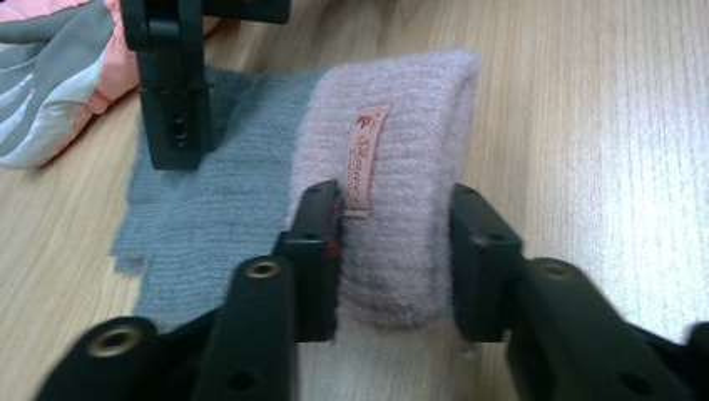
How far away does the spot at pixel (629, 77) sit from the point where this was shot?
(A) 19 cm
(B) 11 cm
(B) 11 cm
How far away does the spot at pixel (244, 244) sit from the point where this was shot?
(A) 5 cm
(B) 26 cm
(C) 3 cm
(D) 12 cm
(D) 12 cm
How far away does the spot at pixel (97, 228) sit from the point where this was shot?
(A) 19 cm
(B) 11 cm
(A) 19 cm
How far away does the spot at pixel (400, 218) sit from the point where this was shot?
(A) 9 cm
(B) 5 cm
(A) 9 cm
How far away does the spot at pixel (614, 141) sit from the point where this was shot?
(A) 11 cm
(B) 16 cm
(A) 11 cm
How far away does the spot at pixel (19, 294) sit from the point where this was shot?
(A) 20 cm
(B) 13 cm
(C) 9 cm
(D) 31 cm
(A) 20 cm
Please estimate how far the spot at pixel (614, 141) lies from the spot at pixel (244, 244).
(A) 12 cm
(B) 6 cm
(A) 12 cm
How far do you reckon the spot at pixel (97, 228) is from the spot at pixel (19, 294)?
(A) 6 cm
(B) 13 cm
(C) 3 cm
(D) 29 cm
(A) 6 cm
